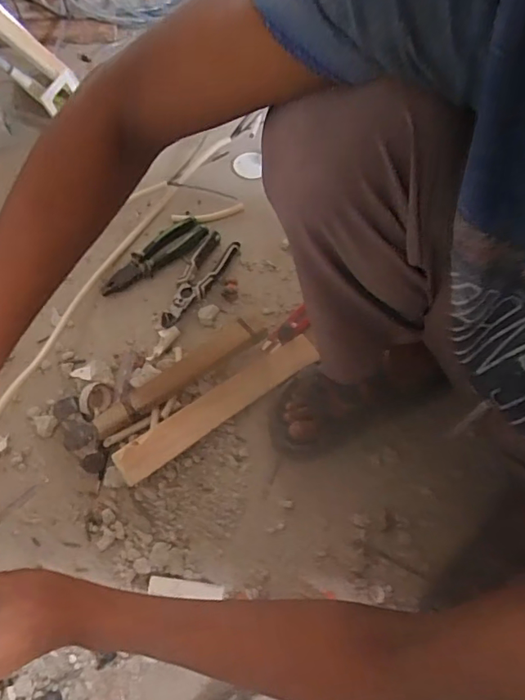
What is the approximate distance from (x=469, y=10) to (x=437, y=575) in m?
0.57

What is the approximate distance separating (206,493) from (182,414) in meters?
0.10

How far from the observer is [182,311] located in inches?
29.55

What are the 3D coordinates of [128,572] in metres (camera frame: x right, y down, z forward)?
(-0.158, 0.263, 0.602)

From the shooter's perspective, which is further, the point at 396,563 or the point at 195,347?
the point at 195,347

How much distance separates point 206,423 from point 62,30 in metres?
0.89

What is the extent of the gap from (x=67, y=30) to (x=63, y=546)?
3.230 ft

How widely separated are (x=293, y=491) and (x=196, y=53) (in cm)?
50.4

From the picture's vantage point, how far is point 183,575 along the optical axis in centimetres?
59.6

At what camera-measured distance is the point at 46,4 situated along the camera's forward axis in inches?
40.07

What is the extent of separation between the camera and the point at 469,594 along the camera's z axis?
581mm

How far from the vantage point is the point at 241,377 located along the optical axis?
2.291 ft

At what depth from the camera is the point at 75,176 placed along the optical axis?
35.5cm

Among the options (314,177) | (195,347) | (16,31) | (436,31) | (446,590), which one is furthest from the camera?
(16,31)

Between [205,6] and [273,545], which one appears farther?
[273,545]

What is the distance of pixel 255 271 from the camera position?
0.80 m

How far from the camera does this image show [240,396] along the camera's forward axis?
0.69 meters

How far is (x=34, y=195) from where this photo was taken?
350mm

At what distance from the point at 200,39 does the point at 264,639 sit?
38.9 cm

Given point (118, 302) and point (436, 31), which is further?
point (118, 302)

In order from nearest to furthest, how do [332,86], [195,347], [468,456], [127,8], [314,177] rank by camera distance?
[332,86], [314,177], [468,456], [195,347], [127,8]

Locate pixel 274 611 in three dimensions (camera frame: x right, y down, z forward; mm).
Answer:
(9, 191, 373)

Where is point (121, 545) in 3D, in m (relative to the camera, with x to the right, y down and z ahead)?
(-0.170, 0.236, 0.615)
